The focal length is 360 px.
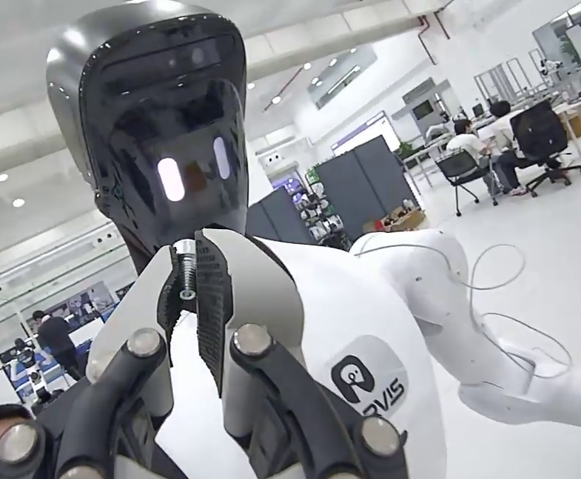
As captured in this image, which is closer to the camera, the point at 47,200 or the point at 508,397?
the point at 508,397

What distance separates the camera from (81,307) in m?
5.60

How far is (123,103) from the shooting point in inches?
9.33

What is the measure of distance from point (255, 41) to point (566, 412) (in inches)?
249.84

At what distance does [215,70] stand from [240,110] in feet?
0.15

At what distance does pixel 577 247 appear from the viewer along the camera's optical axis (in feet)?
10.32

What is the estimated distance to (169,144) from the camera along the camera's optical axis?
27.0 cm

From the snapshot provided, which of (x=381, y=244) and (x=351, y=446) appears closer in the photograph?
(x=351, y=446)

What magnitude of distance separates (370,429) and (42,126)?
508.1 centimetres

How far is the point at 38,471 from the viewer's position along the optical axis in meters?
0.06

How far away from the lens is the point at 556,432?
150.8cm

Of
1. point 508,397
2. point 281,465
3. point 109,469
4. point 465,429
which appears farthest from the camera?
point 465,429

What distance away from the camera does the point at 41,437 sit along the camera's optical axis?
0.194ft

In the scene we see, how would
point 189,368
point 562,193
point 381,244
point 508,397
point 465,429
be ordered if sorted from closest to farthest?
point 189,368, point 381,244, point 508,397, point 465,429, point 562,193

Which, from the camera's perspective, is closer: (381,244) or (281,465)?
(281,465)

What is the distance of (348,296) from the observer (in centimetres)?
32.6

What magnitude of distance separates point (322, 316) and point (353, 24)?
739.4cm

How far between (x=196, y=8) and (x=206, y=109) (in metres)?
0.07

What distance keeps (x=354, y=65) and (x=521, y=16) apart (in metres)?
2.73

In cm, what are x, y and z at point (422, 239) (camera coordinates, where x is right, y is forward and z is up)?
(14.6, 44.0, -0.1)

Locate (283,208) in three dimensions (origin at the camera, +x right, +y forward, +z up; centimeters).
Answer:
(-18.2, 535.8, 44.5)

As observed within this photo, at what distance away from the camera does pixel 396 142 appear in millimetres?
7070

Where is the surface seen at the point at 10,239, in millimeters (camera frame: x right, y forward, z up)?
(-4805, 5242, 20)
